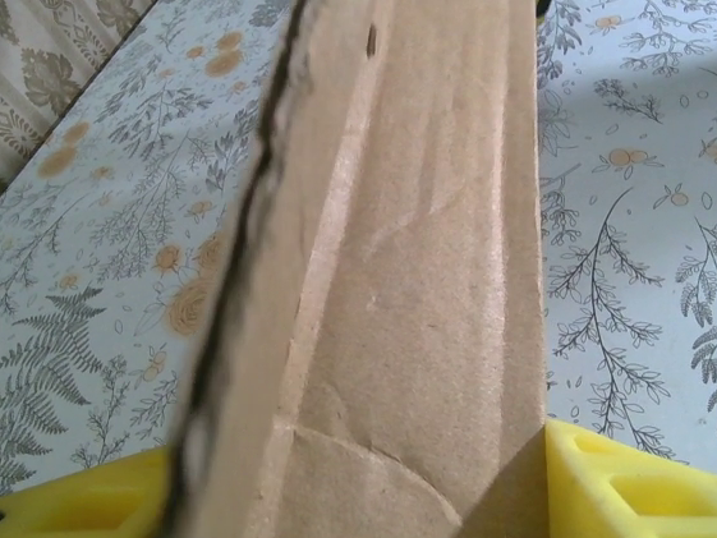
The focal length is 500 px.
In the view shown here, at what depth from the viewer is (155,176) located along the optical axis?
406 millimetres

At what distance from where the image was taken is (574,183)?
0.284 metres

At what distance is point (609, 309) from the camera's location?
23.5 centimetres

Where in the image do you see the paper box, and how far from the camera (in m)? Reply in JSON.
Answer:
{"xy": [424, 284], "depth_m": 0.096}

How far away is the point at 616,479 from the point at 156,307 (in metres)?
0.302

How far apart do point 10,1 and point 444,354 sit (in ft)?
1.934

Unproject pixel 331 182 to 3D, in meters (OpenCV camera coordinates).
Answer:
(-0.006, -0.018, 0.106)

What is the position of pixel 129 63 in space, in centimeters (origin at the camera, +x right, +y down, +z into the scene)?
(-25.1, -22.6, 54.6)

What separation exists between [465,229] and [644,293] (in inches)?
6.95

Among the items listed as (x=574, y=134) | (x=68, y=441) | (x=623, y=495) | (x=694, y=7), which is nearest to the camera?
(x=623, y=495)

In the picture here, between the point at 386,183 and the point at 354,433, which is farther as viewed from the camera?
the point at 386,183

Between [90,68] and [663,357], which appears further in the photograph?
[90,68]

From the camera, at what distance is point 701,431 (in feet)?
0.642

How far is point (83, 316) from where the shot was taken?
33.5 centimetres

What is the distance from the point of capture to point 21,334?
34.2cm

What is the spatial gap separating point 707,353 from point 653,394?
0.100 feet

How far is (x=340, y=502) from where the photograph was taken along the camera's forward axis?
7.8 centimetres

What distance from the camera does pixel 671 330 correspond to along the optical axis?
0.727 ft
